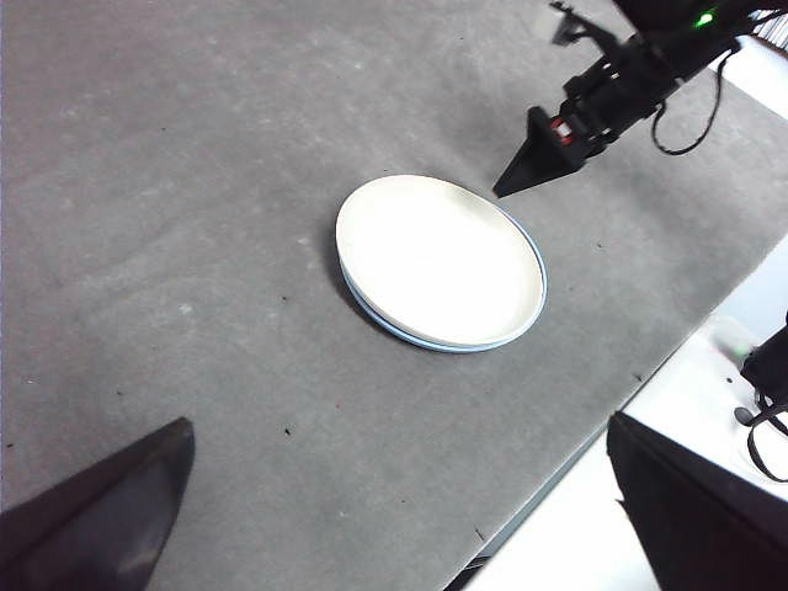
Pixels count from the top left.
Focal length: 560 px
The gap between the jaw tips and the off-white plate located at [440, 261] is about forty-two centimetres.
